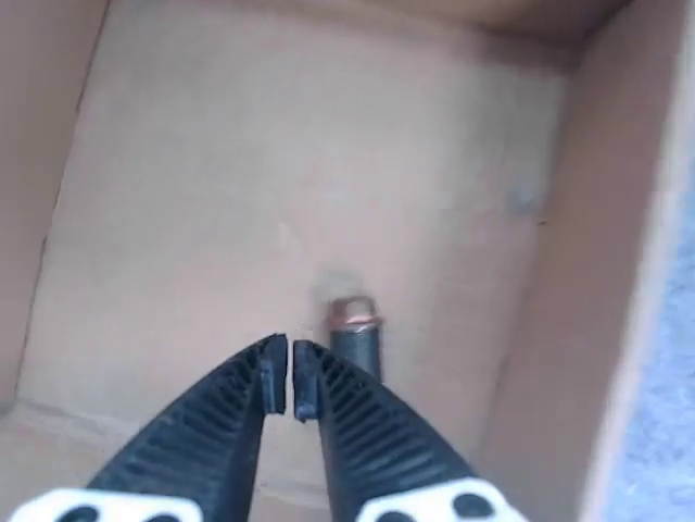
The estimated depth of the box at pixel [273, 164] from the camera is 18cm.
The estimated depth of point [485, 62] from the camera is 17cm.
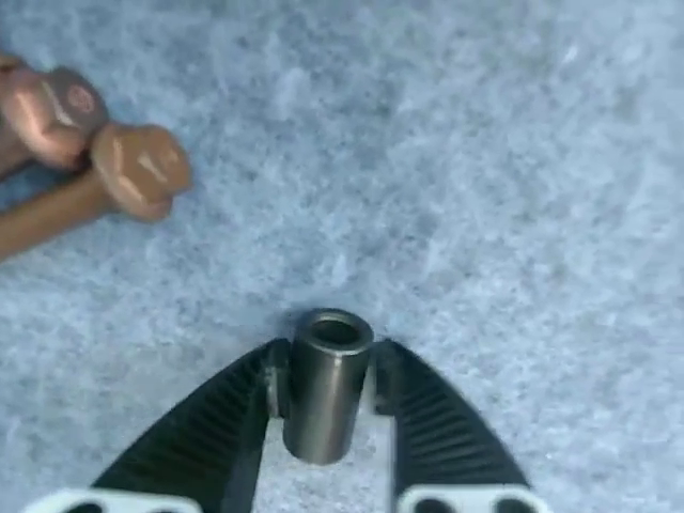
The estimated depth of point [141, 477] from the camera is 8cm.
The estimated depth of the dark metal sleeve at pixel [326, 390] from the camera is 10cm.
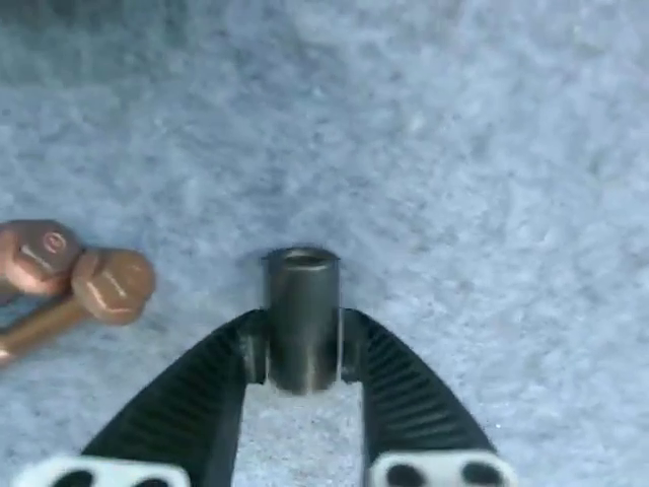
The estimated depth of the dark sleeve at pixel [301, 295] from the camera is 10cm.
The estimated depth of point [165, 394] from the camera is 9cm.
